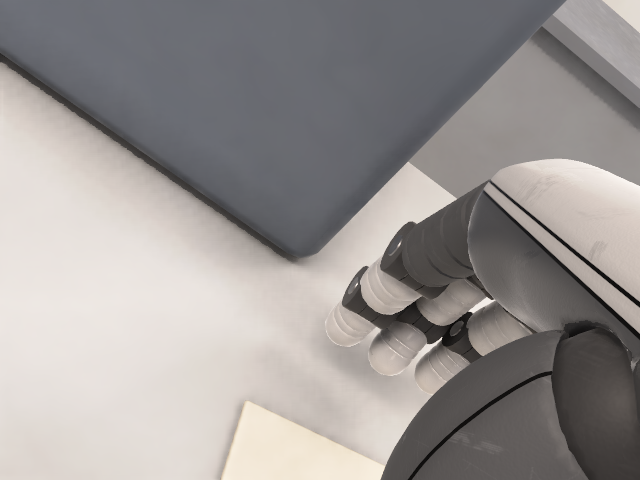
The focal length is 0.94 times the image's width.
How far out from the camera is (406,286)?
23.2 centimetres

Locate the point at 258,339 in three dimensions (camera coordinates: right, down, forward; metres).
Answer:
(-0.030, 0.048, 0.290)

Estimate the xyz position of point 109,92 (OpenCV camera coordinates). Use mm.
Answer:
(-99, -70, 285)

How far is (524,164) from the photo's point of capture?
0.523 ft

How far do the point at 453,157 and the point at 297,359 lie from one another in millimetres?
1772

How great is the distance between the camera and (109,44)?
0.268 meters

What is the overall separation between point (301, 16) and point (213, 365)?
15.2cm

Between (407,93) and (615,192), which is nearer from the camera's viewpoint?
(615,192)

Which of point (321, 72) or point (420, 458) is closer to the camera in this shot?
point (420, 458)

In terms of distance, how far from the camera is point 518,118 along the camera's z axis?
5.997 ft

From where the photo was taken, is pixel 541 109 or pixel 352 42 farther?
pixel 541 109

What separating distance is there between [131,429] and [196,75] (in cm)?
15.0

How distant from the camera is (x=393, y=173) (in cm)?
27.4

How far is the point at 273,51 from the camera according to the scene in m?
0.246

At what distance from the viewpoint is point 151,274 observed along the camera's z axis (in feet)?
0.913

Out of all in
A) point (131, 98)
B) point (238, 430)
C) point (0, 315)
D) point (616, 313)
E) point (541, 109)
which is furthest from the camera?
point (541, 109)

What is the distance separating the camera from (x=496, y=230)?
145 mm

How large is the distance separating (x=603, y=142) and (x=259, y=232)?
5.717 ft

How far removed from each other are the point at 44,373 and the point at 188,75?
0.449 ft

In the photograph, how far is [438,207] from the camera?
43.5cm

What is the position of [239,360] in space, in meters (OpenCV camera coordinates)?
(-0.037, 0.055, 0.278)

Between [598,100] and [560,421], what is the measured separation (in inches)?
72.65

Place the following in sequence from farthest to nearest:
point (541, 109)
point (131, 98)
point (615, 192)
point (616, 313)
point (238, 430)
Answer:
point (541, 109), point (131, 98), point (238, 430), point (615, 192), point (616, 313)
